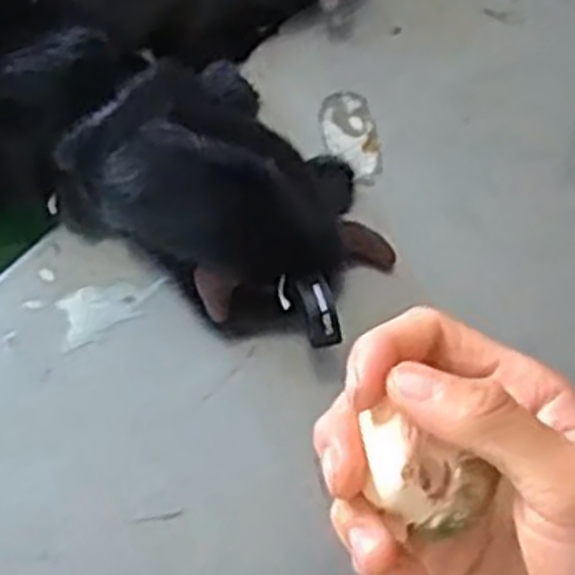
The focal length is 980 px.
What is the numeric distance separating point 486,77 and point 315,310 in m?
0.14

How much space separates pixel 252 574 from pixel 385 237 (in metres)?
0.14

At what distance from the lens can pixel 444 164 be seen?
40.0 cm

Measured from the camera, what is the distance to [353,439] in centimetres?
30.2

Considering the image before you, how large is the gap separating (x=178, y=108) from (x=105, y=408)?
118 millimetres

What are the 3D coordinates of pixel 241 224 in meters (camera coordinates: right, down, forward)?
(-0.017, -0.023, 0.356)

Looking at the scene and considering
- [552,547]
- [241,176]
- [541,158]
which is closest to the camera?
[552,547]

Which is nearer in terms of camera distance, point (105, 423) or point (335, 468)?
point (335, 468)

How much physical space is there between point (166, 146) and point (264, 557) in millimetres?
152

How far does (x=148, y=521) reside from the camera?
363 mm

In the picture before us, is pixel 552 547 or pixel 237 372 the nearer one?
pixel 552 547

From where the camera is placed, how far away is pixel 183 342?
0.38 m

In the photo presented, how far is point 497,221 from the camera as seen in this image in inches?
15.43

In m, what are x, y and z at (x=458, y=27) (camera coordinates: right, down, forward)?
(0.074, -0.113, 0.418)

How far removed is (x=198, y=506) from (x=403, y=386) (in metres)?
0.11

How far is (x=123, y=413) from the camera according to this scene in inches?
14.75

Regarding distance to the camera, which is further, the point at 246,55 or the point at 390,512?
the point at 246,55

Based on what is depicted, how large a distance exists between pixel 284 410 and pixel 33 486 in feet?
0.32

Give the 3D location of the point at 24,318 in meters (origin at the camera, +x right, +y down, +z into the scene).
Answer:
(-0.104, 0.012, 0.389)

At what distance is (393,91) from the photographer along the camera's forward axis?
410 millimetres

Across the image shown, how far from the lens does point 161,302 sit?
38.9 centimetres

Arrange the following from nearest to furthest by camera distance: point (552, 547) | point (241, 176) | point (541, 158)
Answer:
point (552, 547) → point (241, 176) → point (541, 158)

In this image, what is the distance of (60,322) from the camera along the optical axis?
1.272 ft
